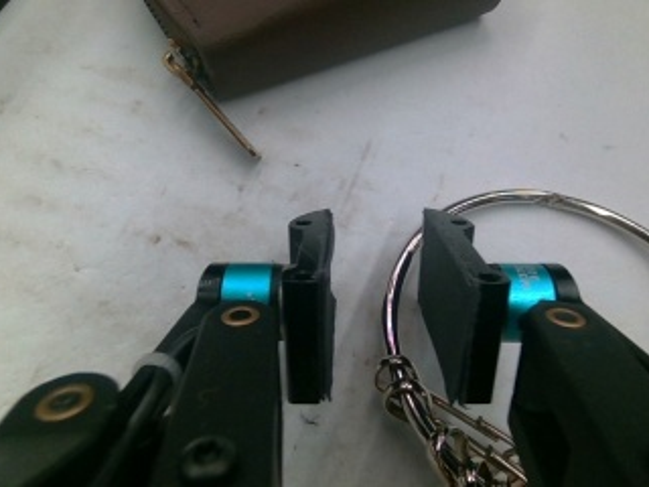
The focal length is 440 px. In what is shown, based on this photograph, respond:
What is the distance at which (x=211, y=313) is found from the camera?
69 mm

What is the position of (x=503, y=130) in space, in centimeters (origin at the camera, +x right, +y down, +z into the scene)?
(5.4, -3.4, 13.1)

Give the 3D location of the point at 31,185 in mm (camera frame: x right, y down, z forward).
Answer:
(-77, -15, 117)

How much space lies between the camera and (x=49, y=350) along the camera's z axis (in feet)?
0.33

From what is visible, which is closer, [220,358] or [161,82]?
[220,358]

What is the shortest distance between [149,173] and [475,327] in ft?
0.30

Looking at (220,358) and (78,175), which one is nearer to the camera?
(220,358)

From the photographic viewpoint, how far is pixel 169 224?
11.4 cm

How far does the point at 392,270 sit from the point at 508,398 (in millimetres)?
39

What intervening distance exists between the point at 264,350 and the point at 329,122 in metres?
0.08

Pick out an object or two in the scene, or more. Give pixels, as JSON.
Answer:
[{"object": "key ring", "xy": [558, 203]}, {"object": "chain", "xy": [416, 400]}]

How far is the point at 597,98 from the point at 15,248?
0.569 feet

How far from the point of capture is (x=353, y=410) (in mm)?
100

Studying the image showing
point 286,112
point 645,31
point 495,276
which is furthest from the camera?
point 645,31

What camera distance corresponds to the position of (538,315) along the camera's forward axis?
67 mm

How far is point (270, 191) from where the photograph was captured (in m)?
0.12

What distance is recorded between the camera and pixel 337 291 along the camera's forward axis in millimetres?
110

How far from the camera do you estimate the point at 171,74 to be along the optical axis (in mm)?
132
